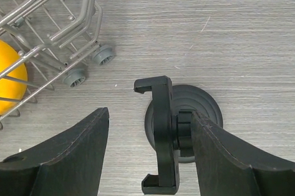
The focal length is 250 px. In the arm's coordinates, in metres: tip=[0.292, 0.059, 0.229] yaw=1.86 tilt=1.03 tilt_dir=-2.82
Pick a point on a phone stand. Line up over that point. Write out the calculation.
Phone stand: pixel (164, 131)
Going straight down, the gripper lands at: (149, 116)
Error right in the image ≈ 0.010 m
Error up in the image ≈ -0.009 m
Image right, in the arm's axes = (cos(yaw), sin(yaw)) = (cos(1.86), sin(1.86)) = (-0.285, 0.958)
Image up, in the arm's axes = (-sin(yaw), cos(yaw)) = (-0.958, -0.285)
Move = error right * image right + error up * image up = 0.010 * (-0.285, 0.958) + (-0.009) * (-0.958, -0.285) = (0.006, 0.012) m
Goal = tip + move = (0.292, 0.059) + (0.006, 0.012) = (0.298, 0.071) m
Distance to move = sqrt(0.006^2 + 0.012^2) = 0.013 m
Already lined up (within 0.02 m)? 0.013 < 0.02, so yes
